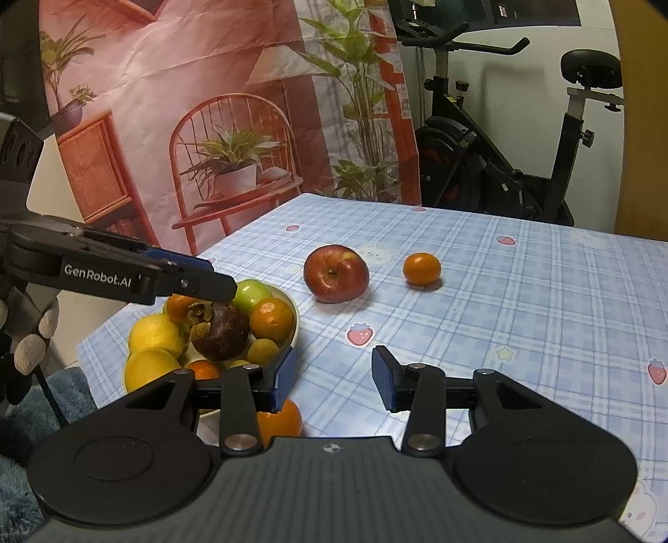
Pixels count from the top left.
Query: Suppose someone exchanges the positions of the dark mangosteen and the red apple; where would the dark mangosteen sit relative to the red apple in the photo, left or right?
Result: Right
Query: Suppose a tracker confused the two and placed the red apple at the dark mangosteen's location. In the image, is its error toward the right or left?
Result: Left
